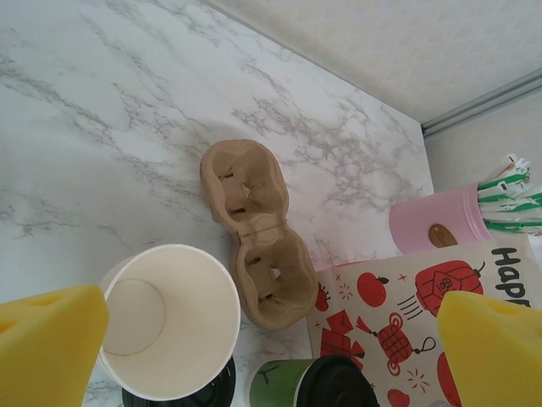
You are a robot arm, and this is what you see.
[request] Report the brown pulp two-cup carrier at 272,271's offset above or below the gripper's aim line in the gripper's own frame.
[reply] 205 millimetres down
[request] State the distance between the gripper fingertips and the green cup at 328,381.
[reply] 233 millimetres
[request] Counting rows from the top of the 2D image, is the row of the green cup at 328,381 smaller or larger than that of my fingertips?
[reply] larger
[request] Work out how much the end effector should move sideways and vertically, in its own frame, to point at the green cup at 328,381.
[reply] 48 millimetres right, then 203 millimetres down
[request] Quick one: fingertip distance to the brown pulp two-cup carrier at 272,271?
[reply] 321 millimetres
